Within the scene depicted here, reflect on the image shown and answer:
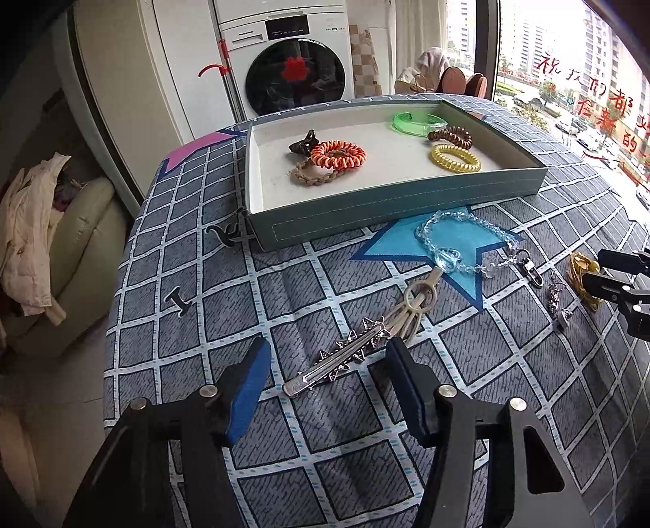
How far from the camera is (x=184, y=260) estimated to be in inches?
7.30

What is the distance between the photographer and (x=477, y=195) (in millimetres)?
175

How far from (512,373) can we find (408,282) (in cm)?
8.6

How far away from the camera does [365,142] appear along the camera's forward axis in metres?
0.26

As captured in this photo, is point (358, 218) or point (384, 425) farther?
point (358, 218)

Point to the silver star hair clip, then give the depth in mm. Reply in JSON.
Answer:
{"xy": [336, 359], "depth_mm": 123}

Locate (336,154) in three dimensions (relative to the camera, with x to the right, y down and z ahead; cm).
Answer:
(0.8, -12.5, 23.3)

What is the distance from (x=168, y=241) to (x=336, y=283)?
0.17m

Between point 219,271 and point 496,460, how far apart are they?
0.615ft

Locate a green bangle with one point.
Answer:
[418,121]

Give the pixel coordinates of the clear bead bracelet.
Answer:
[454, 243]

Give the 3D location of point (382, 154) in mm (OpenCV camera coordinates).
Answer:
(57, -128, 236)

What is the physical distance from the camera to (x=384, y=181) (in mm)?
206

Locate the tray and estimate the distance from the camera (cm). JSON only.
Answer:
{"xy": [389, 211], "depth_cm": 17.0}

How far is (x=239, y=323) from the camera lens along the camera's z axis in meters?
0.15

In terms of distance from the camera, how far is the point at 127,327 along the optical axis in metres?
0.15

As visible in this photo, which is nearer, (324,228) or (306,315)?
(306,315)

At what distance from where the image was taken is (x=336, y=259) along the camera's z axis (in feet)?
0.53

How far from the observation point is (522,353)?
109mm

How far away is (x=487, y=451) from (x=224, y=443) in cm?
12.0

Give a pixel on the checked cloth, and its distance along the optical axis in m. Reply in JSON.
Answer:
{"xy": [243, 284], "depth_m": 0.161}

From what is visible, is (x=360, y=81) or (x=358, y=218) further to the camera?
(x=360, y=81)
